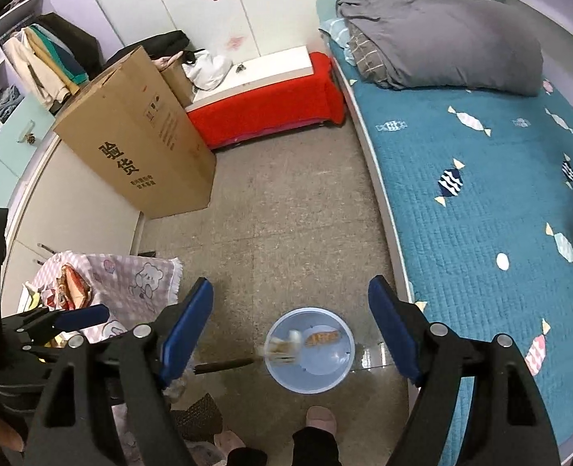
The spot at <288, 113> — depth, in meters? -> 1.178 m.
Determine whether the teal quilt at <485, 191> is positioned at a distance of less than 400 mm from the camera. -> Nope.
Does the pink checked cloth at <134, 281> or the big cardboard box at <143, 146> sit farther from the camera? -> The big cardboard box.
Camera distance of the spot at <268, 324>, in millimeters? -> 940 mm.
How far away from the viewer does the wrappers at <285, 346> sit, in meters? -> 0.752 m.
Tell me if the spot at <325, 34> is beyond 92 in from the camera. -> Nope.
